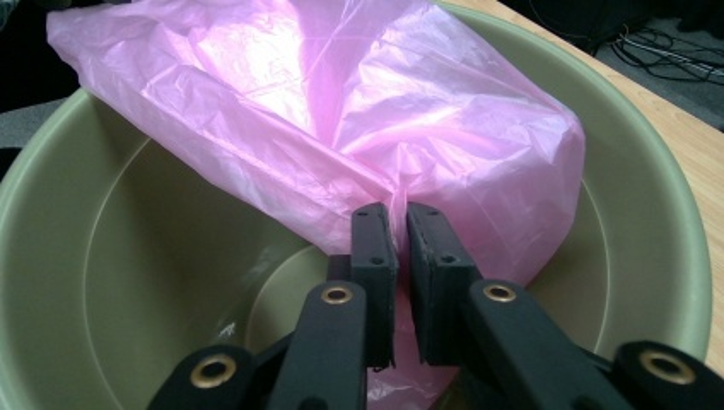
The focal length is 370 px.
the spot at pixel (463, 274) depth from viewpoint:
7cm
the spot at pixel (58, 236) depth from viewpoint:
10cm
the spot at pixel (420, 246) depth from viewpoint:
8cm
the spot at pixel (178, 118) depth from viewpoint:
11cm
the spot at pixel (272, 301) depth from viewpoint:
28cm
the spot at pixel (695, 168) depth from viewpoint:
38cm
